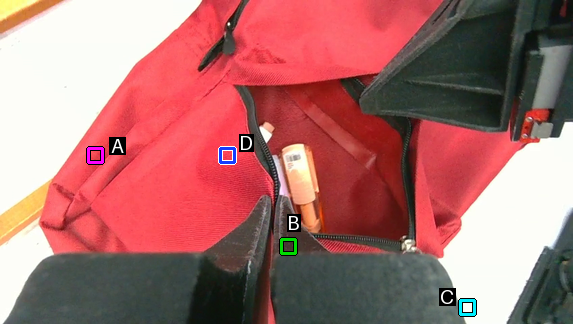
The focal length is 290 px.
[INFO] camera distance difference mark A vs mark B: 147 millimeters
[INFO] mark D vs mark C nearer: mark D
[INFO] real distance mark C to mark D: 355 millimeters
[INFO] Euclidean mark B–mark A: 215 millimeters
